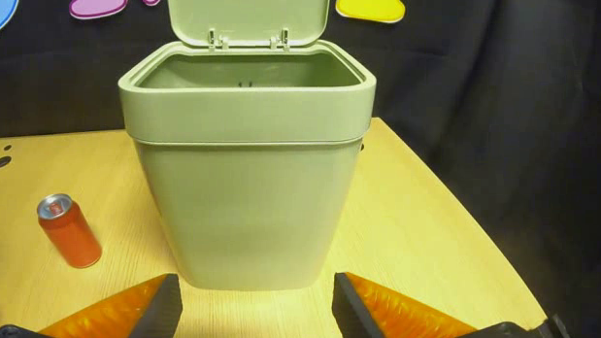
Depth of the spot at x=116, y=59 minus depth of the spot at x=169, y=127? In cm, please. 30.2 cm
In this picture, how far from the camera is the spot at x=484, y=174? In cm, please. 75.7 cm
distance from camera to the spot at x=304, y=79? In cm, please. 39.0 cm
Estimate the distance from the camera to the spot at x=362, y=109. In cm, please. 22.5 cm
